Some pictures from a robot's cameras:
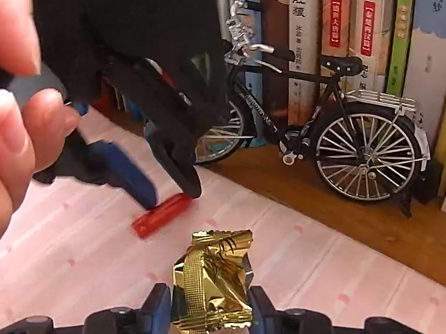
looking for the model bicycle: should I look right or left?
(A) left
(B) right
B

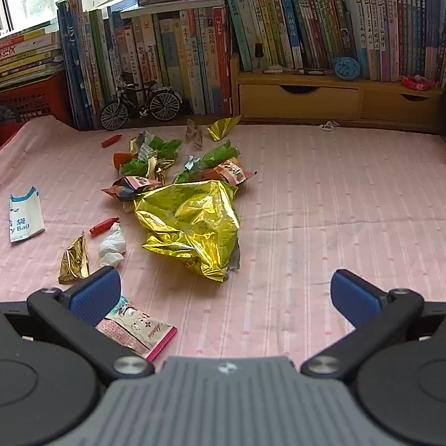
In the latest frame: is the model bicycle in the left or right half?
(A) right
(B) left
B

